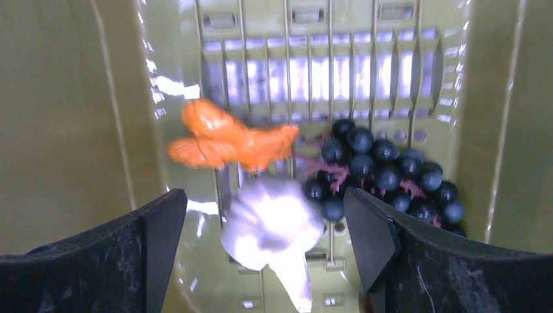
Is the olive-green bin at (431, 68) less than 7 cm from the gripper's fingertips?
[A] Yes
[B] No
[B] No
